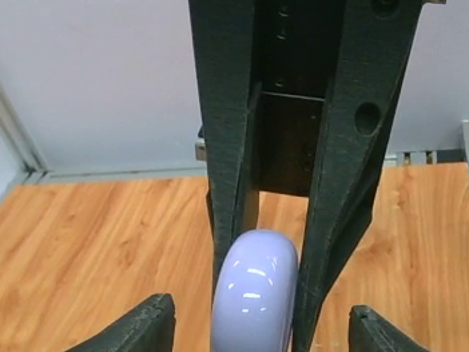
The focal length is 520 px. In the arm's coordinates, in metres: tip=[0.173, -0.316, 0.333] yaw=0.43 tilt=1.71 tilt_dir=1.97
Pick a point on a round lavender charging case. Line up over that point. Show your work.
Round lavender charging case: at (258, 276)
Spot straight below the gripper: (256, 309)
Error right in the image ≈ 0.004 m
Error up in the image ≈ -0.001 m
Image right, in the arm's axes = (cos(yaw), sin(yaw)) = (cos(0.43), sin(0.43)) = (0.909, 0.417)
Image up, in the arm's axes = (-sin(yaw), cos(yaw)) = (-0.417, 0.909)
Move = error right · image right + error up · image up = 0.004 · (0.909, 0.417) + (-0.001) · (-0.417, 0.909) = (0.004, 0.001) m
Goal = tip + move = (0.173, -0.316) + (0.004, 0.001) = (0.177, -0.315) m
Length of the move = √(0.004² + 0.001²) = 0.004 m
Lined up to begin with (within 0.02 m)? 0.004 < 0.02, so yes
